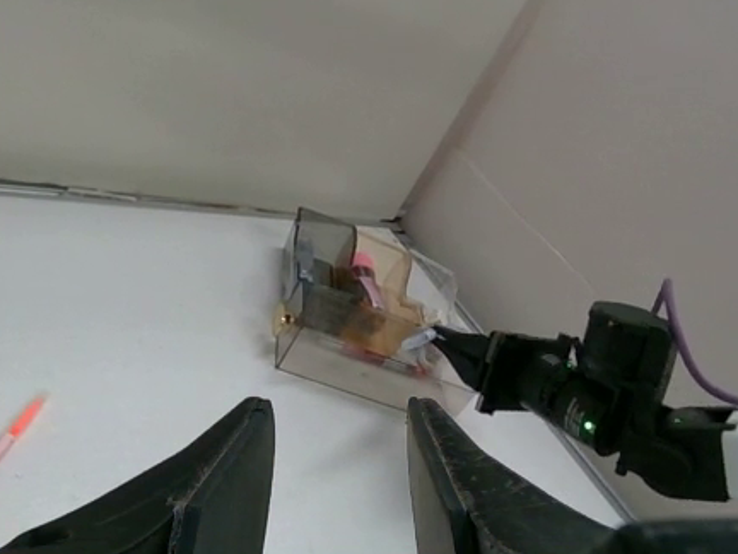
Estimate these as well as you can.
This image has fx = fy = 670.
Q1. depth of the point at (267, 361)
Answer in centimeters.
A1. About 70.3 centimeters.

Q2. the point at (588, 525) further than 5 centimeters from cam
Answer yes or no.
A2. Yes.

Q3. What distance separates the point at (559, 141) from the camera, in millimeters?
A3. About 954 millimeters.

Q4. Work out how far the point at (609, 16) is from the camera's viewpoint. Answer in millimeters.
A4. About 902 millimeters.

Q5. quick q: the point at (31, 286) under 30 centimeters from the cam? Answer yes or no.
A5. No.

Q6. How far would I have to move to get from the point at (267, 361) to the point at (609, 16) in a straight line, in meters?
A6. About 0.633 meters.

